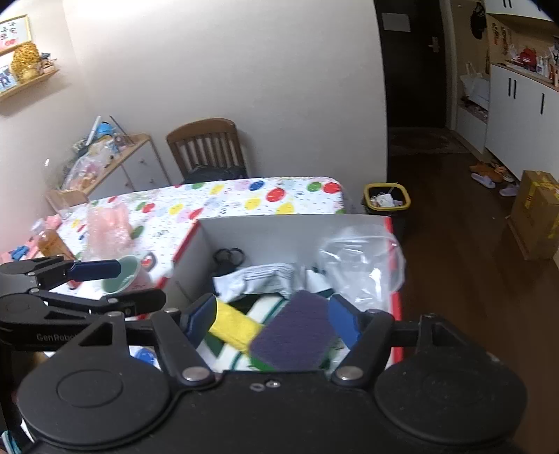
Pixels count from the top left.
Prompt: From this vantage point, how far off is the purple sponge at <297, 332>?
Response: 0.253 m

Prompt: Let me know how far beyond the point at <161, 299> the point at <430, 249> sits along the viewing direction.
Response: 1.084 m

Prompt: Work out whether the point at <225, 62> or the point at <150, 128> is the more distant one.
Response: the point at <150, 128>

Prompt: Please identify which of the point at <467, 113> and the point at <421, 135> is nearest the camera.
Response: the point at <467, 113>

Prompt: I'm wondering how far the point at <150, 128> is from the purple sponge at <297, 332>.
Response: 1.474 m

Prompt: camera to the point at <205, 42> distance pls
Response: 0.944 m

